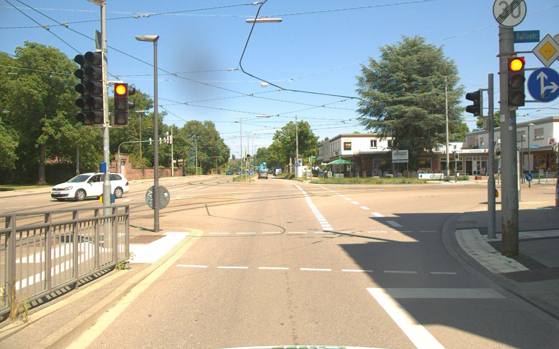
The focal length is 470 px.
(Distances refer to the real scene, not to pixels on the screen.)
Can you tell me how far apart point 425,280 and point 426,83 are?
57265 millimetres

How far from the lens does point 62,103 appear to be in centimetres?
4896

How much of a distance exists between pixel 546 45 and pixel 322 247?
5.40 metres

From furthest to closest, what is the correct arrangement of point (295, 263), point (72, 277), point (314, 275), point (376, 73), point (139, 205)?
1. point (376, 73)
2. point (139, 205)
3. point (295, 263)
4. point (314, 275)
5. point (72, 277)

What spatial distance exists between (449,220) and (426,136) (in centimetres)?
4952

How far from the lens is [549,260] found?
25.4 feet

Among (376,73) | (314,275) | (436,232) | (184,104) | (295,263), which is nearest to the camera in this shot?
(314,275)

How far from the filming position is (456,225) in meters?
12.7

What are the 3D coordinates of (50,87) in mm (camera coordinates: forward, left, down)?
(49216, 24410, -8413)

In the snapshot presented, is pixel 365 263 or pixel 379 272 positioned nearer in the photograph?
pixel 379 272

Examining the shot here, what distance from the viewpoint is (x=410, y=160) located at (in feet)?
211

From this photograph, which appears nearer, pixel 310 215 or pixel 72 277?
pixel 72 277

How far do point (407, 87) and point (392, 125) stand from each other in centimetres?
646

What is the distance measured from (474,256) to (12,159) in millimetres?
41718

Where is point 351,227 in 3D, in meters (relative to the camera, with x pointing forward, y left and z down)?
(12.67, -1.83, 1.44)

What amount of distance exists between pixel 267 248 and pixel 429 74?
5711 cm

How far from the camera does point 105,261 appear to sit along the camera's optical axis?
22.3ft

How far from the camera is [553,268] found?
7.26 meters

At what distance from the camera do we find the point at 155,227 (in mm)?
12547

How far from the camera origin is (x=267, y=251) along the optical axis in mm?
9163

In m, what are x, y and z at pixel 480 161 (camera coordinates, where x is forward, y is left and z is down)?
(71.43, -29.91, -1.41)

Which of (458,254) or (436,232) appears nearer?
(458,254)

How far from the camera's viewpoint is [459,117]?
61.4 m
